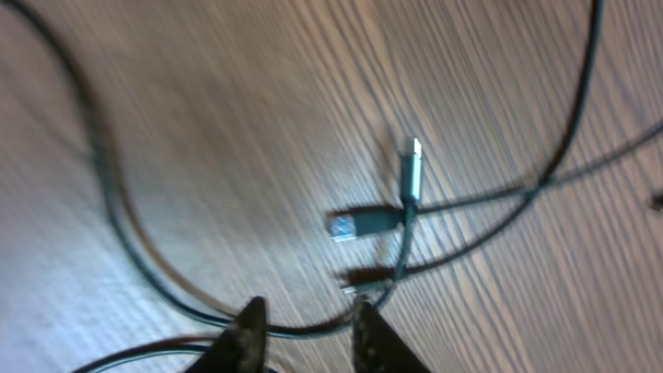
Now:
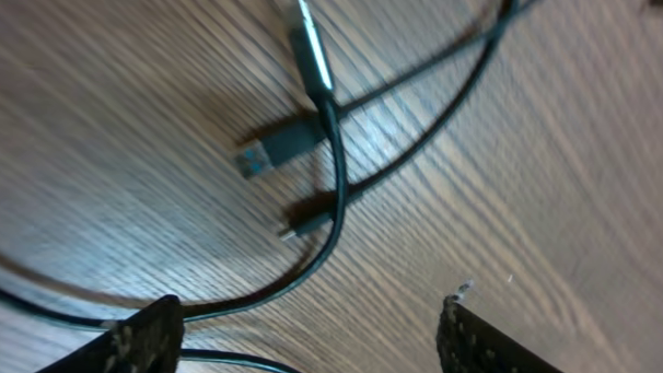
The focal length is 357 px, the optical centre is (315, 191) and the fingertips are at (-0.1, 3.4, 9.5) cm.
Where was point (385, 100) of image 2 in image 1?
[444, 215]
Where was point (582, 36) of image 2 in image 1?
[597, 213]
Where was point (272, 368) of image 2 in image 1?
out of view
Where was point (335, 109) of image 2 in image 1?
[414, 211]
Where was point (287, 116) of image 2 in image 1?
[374, 205]
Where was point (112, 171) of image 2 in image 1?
[244, 202]
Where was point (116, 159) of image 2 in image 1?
[250, 195]
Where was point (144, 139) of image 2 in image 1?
[274, 189]
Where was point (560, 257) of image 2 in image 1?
out of view
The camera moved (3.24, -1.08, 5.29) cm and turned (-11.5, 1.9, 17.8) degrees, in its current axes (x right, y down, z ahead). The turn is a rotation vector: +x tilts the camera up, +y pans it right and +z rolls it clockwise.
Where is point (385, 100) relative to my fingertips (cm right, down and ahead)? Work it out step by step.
Match in image 1: (444, 215)
Lens distortion: small
With the camera's turn undone = (444, 215) rotated by (11.5, -1.9, -17.8) degrees = (423, 105)
Shift in x = 423 − 385 = 38 px
Pixels from centre = 423 − 315 = 108 px
Depth = (focal length × move right − pixels from centre × move ahead) ÷ shift = (357 × 3.24 − 108 × 5.29) ÷ 38 = (1156.68 − 571.32) ÷ 38 = 585.36 ÷ 38 = 15.4 cm
Right of the camera = (x − centre x) × depth ÷ focal length = (385 − 315) × 15.4 ÷ 357 = 3.0 cm
Down from the camera = (y − centre y) × depth ÷ focal length = (100 − 191) × 15.4 ÷ 357 = -3.9 cm
From the fingertips = (right, down, depth) − fingertips = (3.0, -3.9, 15.4) − (-0.1, 3.4, 9.5) = (3.1, -7.3, 5.9) cm
Would the fingertips close on that exact spot? no
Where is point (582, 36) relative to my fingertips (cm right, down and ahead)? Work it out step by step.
Match in image 1: (597, 213)
Lens distortion: small
With the camera's turn undone = (597, 213) rotated by (11.5, -1.9, -17.8) degrees = (569, 56)
Shift in y = 56 − 36 = 20 px
Pixels from centre = 56 − 191 = -135 px
Depth = (focal length × move down − pixels from centre × move ahead) ÷ shift = (357 × (-1.08) − (-135) × 5.29) ÷ 20 = (-385.56 − (-714.15)) ÷ 20 = 328.59 ÷ 20 = 16.4 cm
Right of the camera ≈ 12.5 cm
Down from the camera ≈ -7.2 cm
From the fingertips = (right, down, depth) − fingertips = (12.5, -7.2, 16.4) − (-0.1, 3.4, 9.5) = (12.6, -10.6, 6.9) cm
Would the fingertips close on that exact spot? no
